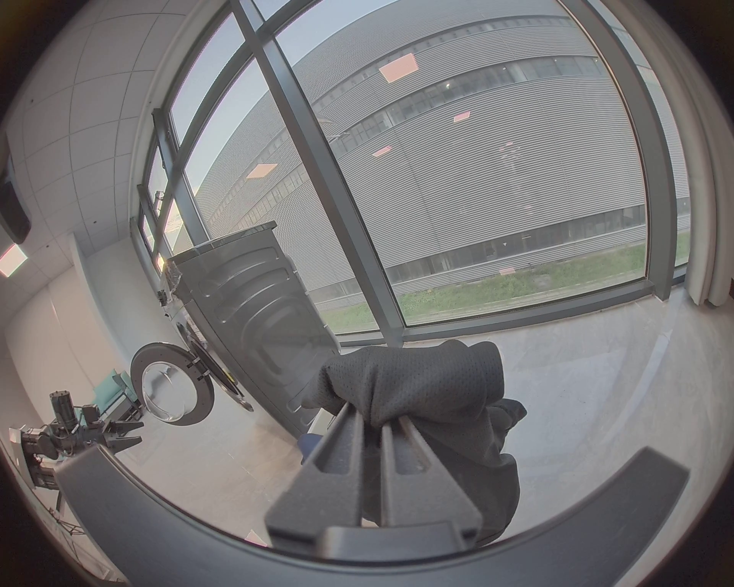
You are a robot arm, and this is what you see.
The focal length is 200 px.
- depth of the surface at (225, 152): 106.6 centimeters
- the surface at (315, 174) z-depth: 77.5 centimeters
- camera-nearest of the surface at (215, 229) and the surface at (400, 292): the surface at (400, 292)
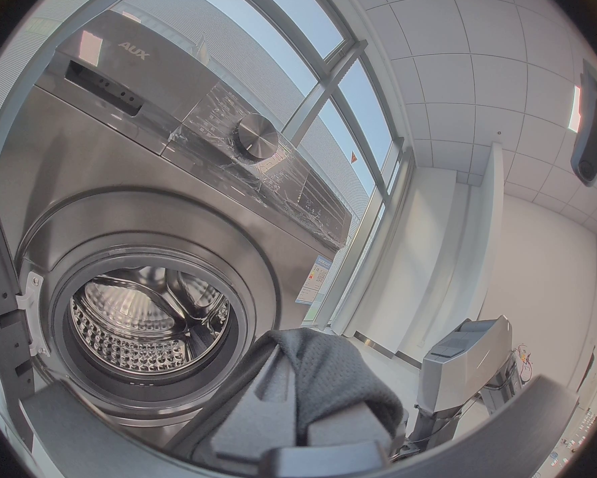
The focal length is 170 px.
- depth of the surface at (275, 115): 104.4 centimeters
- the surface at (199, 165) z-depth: 17.4 centimeters
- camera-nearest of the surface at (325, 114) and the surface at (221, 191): the surface at (221, 191)
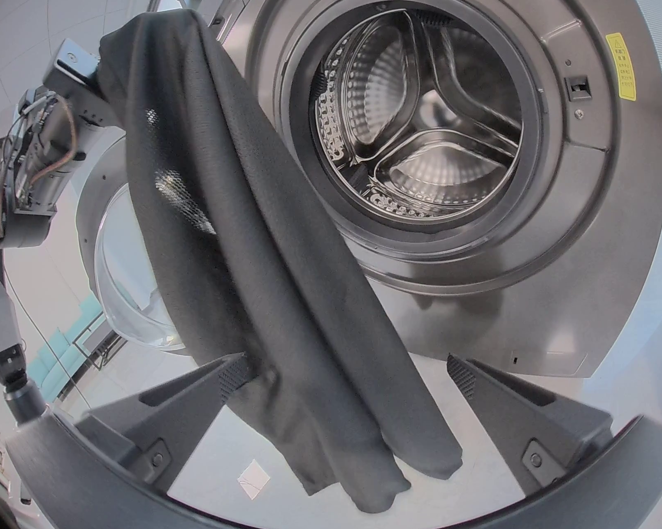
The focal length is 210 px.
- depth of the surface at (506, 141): 31.4 centimeters
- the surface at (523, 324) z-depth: 23.8 centimeters
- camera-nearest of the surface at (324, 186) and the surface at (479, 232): the surface at (479, 232)
